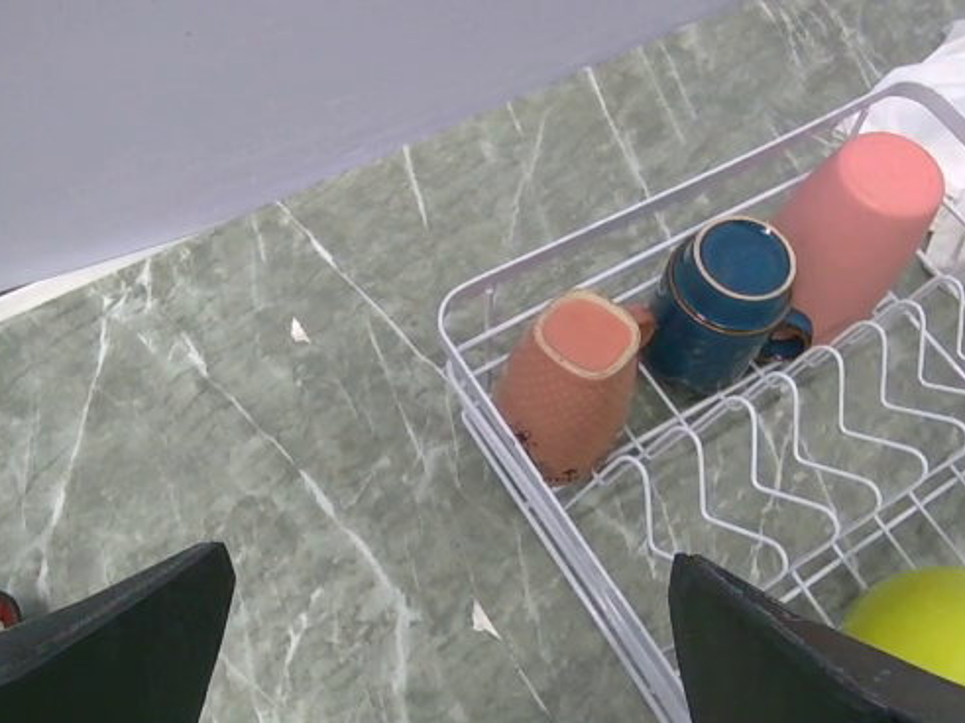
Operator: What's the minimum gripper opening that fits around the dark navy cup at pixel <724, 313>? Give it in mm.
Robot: About 72 mm.
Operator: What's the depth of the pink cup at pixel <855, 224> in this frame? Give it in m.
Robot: About 0.360 m.
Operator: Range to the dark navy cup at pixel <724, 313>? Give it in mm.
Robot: About 364 mm.
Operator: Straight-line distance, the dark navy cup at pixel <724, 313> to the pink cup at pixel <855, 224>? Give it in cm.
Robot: About 7.4 cm.
